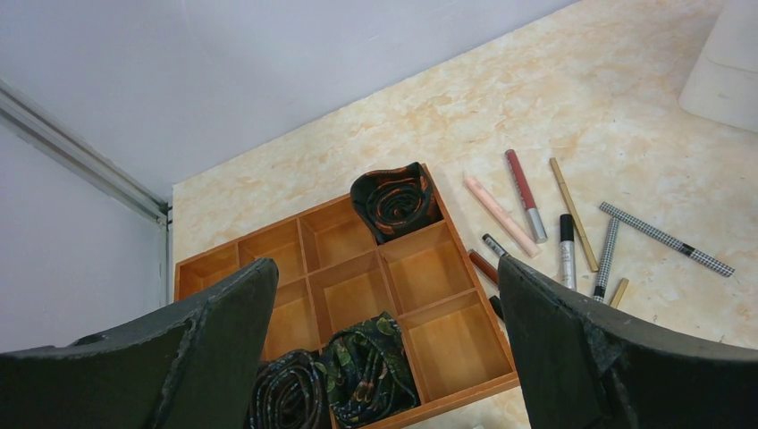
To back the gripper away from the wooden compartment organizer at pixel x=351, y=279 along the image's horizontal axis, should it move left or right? Right
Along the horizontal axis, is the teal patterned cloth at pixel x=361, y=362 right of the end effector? No
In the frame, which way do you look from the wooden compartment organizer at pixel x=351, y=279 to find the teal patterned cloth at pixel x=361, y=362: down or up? Down
